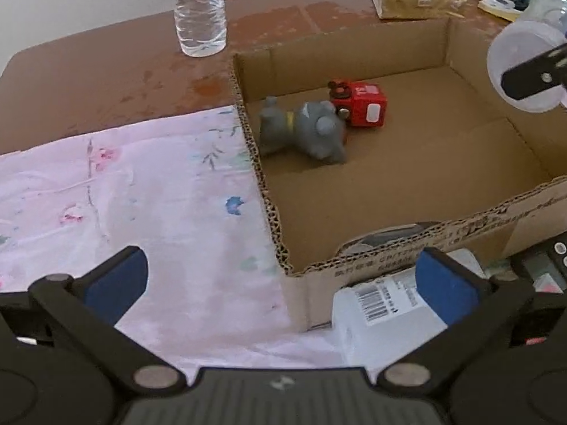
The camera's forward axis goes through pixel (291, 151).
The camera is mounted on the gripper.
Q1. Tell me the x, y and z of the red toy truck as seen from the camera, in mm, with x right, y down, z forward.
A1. 69, -41, 367

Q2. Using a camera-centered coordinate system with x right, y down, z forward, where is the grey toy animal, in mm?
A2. 25, -17, 334

